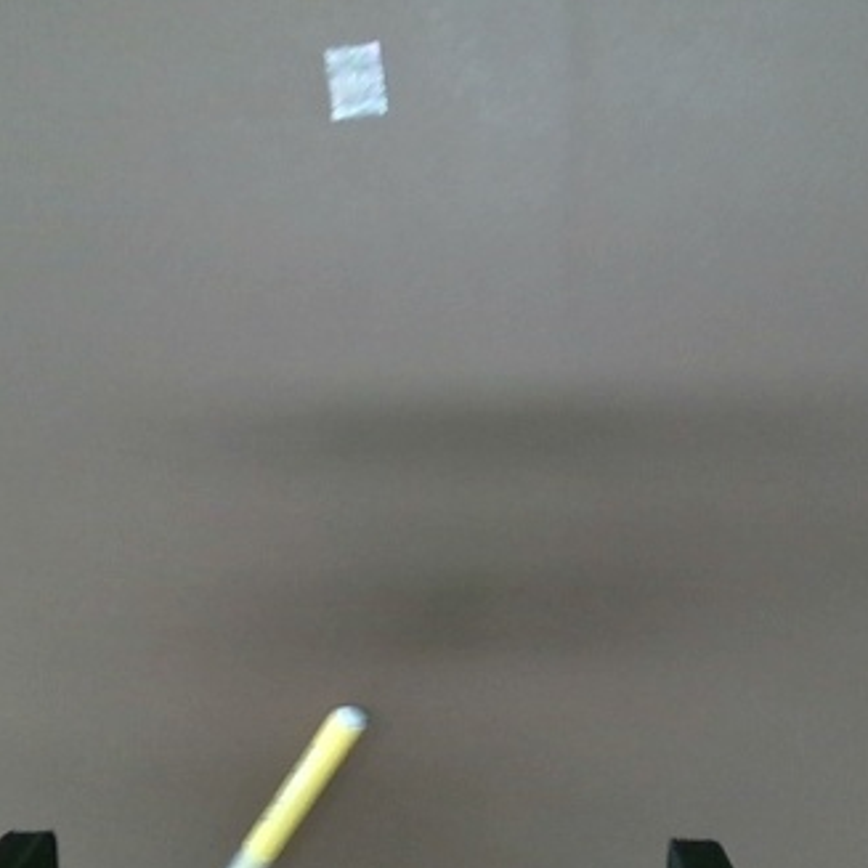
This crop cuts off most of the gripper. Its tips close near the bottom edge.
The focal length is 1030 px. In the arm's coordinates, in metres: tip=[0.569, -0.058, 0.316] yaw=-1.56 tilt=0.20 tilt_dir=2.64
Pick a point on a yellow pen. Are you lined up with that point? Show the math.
Yellow pen: at (343, 725)
Where the gripper would land: (476, 422)
Gap right in the image ≈ -0.067 m
Gap up in the image ≈ -0.153 m
Image right, in the arm's axes = (cos(yaw), sin(yaw)) = (cos(-1.56), sin(-1.56)) = (0.011, -1.000)
Image up, in the arm's axes = (-sin(yaw), cos(yaw)) = (1.000, 0.011)
Move = gap right · image right + gap up · image up = -0.067 · (0.011, -1.000) + (-0.153) · (1.000, 0.011) = (-0.154, 0.065) m
New position = tip + move = (0.569, -0.058) + (-0.154, 0.065) = (0.415, 0.007) m
Distance to move = √((-0.154)² + 0.065²) = 0.167 m
Lined up (within 0.02 m)? 0.167 ≥ 0.02, so no
